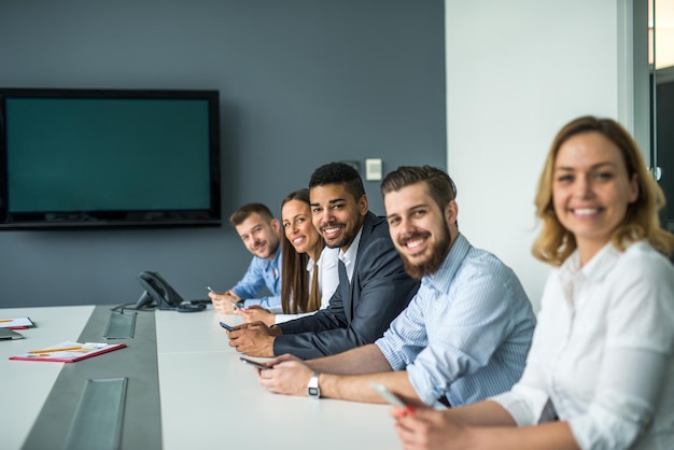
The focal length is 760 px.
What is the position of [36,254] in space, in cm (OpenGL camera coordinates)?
(-204, -20, -514)

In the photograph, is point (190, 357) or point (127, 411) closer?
point (127, 411)

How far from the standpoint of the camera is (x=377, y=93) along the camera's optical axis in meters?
5.54

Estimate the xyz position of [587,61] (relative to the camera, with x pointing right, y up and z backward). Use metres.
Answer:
(1.37, 0.89, -4.13)

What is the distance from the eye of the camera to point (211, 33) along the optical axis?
530 cm

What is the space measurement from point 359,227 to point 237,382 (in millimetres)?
1052

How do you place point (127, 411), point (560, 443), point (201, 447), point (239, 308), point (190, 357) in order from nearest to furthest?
point (560, 443), point (201, 447), point (127, 411), point (190, 357), point (239, 308)

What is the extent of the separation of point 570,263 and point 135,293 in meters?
4.24

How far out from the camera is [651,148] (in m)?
3.78

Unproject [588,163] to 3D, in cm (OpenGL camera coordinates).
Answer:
(46, 11, -139)

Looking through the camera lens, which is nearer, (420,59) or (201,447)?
(201,447)

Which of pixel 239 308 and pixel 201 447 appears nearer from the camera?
pixel 201 447

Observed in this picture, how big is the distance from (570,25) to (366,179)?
1849mm

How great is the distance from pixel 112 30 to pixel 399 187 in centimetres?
372

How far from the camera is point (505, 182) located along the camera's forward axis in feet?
16.6

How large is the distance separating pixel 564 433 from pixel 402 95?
4.46 m

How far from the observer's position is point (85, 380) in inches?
86.7

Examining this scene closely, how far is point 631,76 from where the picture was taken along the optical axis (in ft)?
12.6

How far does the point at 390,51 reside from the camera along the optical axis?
5543 mm

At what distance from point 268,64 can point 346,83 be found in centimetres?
58

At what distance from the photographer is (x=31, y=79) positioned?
505 cm

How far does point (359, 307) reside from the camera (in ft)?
8.54

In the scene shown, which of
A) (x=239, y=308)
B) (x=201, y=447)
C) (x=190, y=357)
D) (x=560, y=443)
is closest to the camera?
(x=560, y=443)
